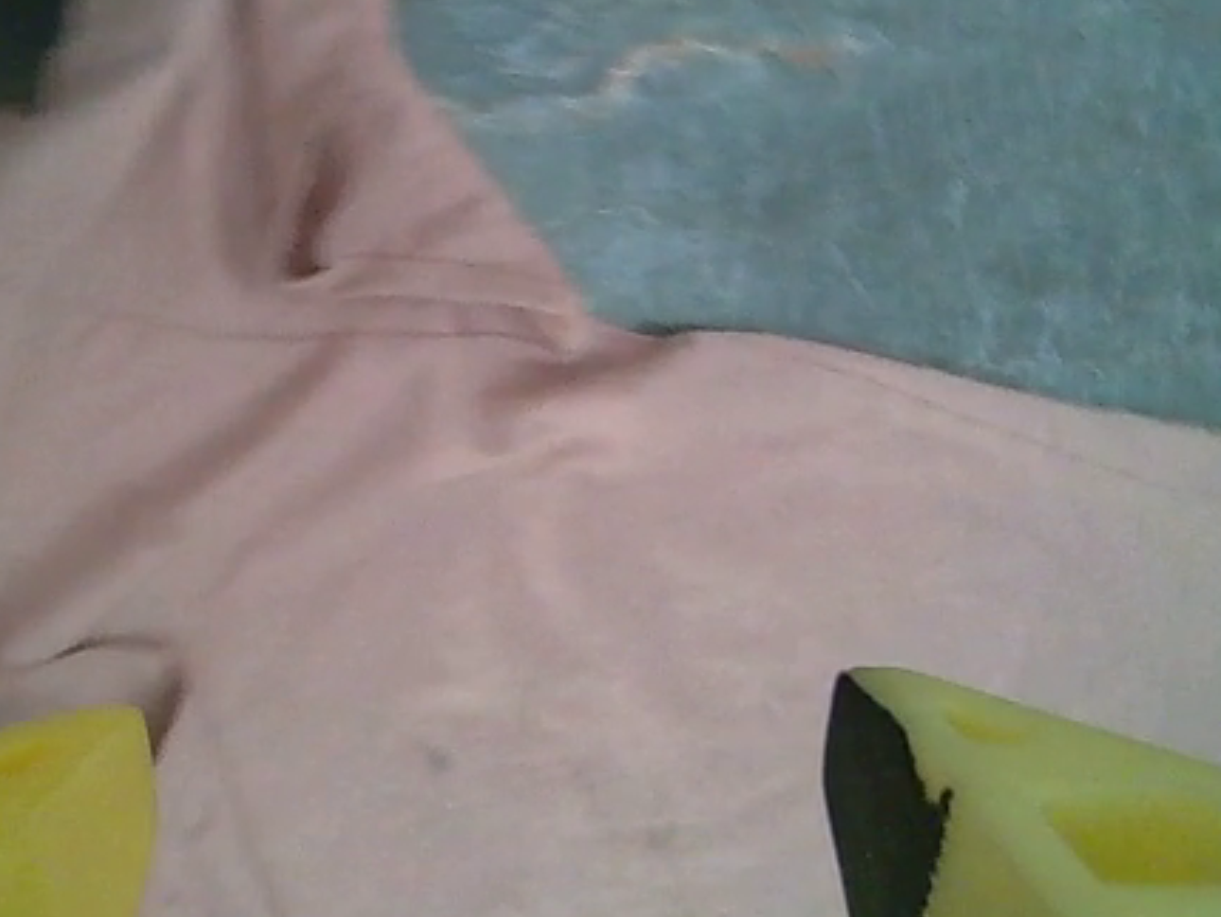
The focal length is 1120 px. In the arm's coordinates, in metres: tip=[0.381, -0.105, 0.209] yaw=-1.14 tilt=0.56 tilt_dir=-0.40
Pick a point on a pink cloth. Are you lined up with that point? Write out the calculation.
Pink cloth: at (180, 396)
Going straight down, the gripper lands at: (161, 403)
Gap right in the image ≈ 0.005 m
Gap up in the image ≈ 0.002 m
Image right, in the arm's axes = (cos(yaw), sin(yaw)) = (cos(-1.14), sin(-1.14)) = (0.418, -0.909)
Image up, in the arm's axes = (-sin(yaw), cos(yaw)) = (0.909, 0.418)
Move = gap right × image right + gap up × image up = 0.005 × (0.418, -0.909) + 0.002 × (0.909, 0.418) = (0.004, -0.004) m
Target = tip + move = (0.381, -0.105) + (0.004, -0.004) = (0.385, -0.109) m
Length of the move = √(0.004² + (-0.004)²) = 0.006 m
Lined up (within 0.02 m)? 0.006 < 0.02, so yes
